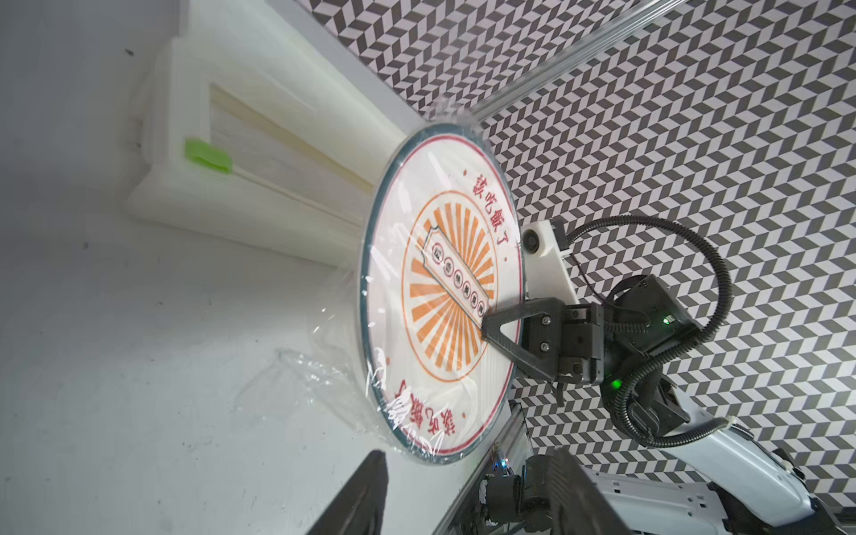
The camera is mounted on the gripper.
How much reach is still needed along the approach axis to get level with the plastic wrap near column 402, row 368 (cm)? Along the tool axis, the plastic wrap near column 402, row 368 sits beyond the tool tip by 5.0 cm.
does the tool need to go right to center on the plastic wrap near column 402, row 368 No.
